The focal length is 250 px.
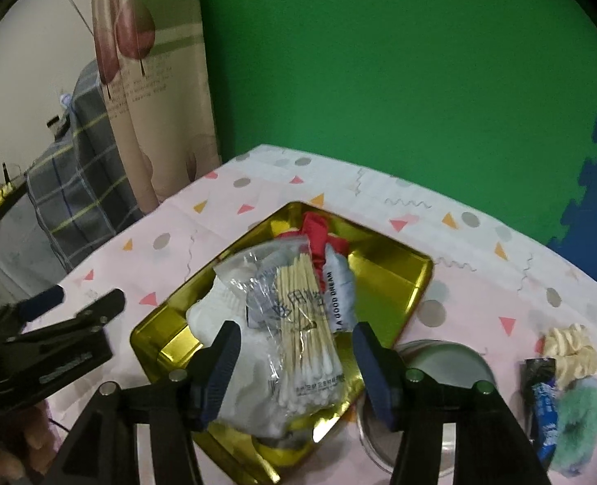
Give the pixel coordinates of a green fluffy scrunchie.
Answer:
(579, 426)

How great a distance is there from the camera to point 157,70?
0.341 m

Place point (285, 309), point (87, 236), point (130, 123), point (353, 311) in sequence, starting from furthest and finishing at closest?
point (87, 236) → point (130, 123) → point (353, 311) → point (285, 309)

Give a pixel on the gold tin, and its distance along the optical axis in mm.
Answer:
[398,279], 248 mm

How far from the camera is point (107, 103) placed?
343 mm

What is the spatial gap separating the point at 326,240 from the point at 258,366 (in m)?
0.113

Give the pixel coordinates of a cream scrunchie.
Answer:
(573, 352)

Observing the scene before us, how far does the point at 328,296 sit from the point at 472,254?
213mm

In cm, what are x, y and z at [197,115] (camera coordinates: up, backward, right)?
(30.2, -50.4, -23.4)

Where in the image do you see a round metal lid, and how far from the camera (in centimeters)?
(443,365), 14.5 centimeters

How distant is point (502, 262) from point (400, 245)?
0.168 metres

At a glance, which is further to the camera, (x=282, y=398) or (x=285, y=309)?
(x=285, y=309)

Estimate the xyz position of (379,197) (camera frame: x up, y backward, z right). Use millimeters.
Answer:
(70, -365, 122)

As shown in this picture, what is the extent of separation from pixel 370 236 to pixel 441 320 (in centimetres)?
11.4

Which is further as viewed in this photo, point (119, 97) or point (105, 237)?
point (105, 237)

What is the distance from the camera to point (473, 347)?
0.605ft

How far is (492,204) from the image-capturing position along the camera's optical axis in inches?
11.89

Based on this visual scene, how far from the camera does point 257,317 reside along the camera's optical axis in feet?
0.545

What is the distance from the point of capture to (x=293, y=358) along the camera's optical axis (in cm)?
13.8

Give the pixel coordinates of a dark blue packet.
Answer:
[542, 402]

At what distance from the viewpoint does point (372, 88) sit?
0.338 meters

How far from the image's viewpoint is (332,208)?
1.163 feet
